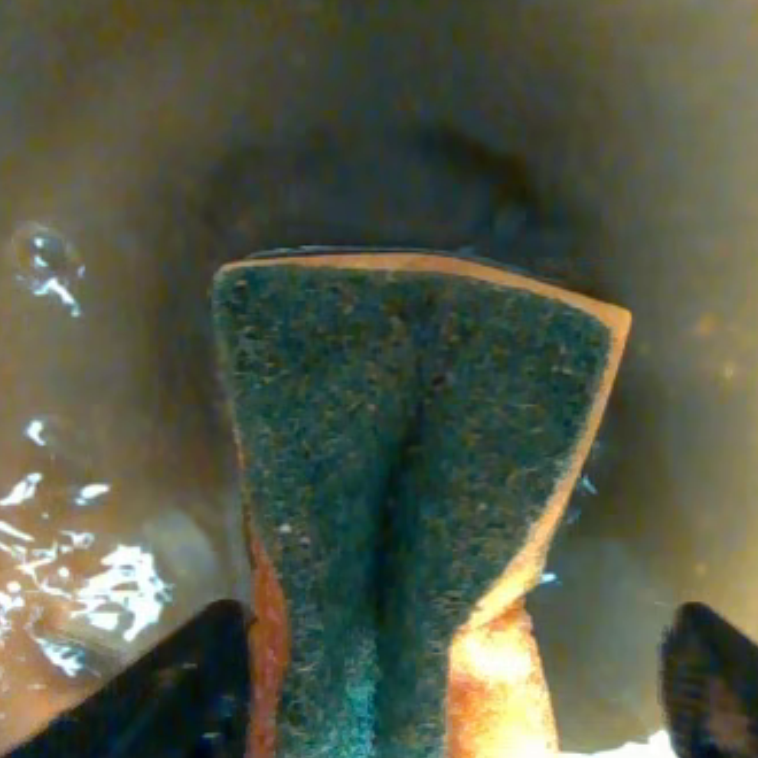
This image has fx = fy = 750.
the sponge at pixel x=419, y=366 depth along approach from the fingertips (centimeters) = 1.4
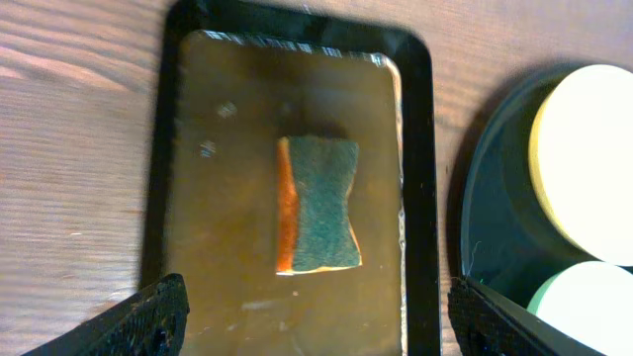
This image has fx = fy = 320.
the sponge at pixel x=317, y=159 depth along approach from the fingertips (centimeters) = 12.8
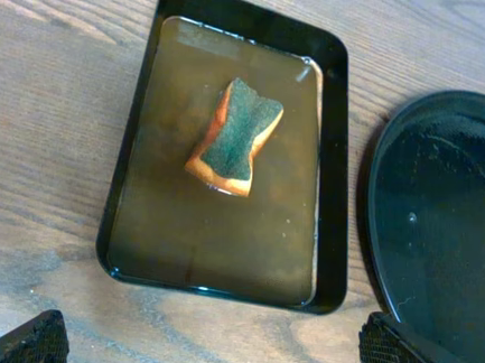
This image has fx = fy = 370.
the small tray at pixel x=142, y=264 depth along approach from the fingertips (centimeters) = 15.3
